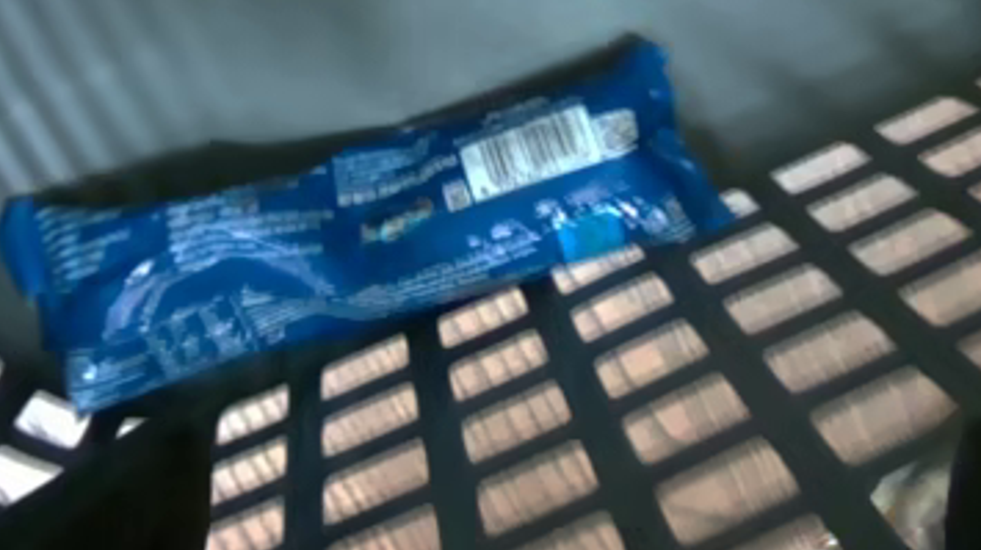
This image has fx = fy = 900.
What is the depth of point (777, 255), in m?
0.236
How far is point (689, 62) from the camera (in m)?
0.277
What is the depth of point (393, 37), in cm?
25.8
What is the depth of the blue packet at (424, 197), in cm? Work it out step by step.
Real size ~ 17.9 cm
Edge pixels: (38, 309), (675, 125)
Size in pixels = sqrt((675 - 38)**2 + (309 - 125)**2) = 663 px
Depth = focal length * real size / size in pixels = 900 * 17.9 / 663 = 24.3 cm
